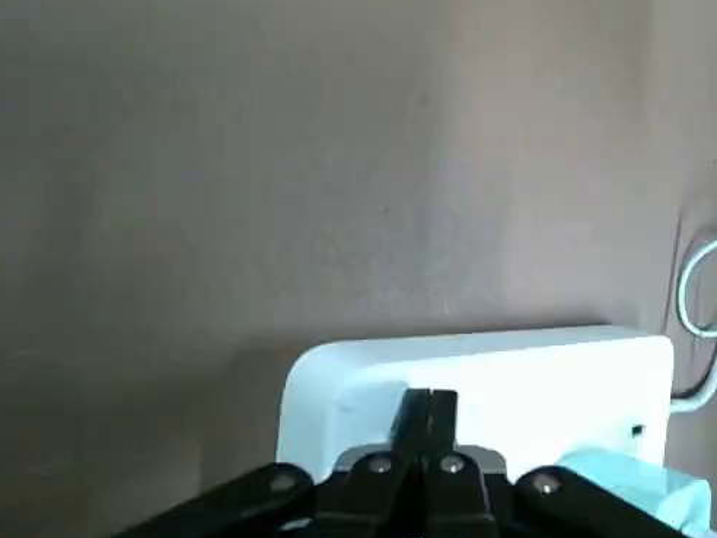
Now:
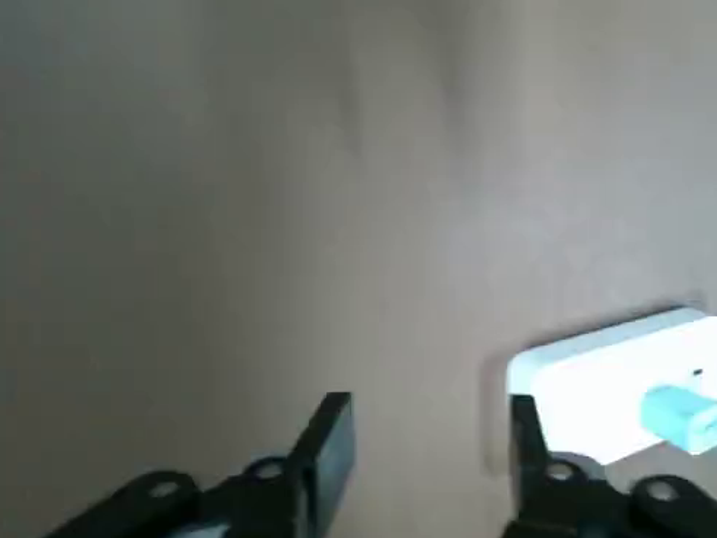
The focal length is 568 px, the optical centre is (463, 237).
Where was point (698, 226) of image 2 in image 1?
[636, 200]
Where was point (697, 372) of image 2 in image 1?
[636, 430]
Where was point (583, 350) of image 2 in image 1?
[454, 352]
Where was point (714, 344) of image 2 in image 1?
[662, 382]
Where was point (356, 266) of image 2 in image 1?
out of view
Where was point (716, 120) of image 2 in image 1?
[665, 51]
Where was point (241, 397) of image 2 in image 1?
out of view
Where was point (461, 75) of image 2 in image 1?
out of view
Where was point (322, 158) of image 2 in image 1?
out of view
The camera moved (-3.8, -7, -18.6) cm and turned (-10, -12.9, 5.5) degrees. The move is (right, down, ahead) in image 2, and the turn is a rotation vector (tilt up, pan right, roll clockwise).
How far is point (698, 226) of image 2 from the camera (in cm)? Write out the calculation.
In image 1: (636, 200)
Lens distortion: small
Without the rotation = (636, 200) rotated by (10, 12.9, -5.5) degrees = (787, 63)
Parallax in y = 63 - 226 = -163 px
Pixels from centre = 63 - 237 = -174 px
Depth = (focal length × move down - pixels from centre × move ahead) / parallax = (568 × (-7) - (-174) × (-18.6)) / (-163) = (-3976 - 3236.4) / (-163) = -7212.4 / (-163) = 44.2 cm
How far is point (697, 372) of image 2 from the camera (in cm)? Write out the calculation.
In image 1: (636, 430)
Lens distortion: small
Without the rotation = (636, 430) rotated by (10, 12.9, -5.5) degrees = (792, 314)
Parallax in x = 792 - 697 = 95 px
Pixels from centre = 792 - 463 = 329 px
Depth = (focal length × move right - pixels from centre × move ahead) / parallax = (568 × (-3.8) - 329 × (-18.6)) / 95 = (-2158.4 - (-6119.4)) / 95 = 3961 / 95 = 41.7 cm
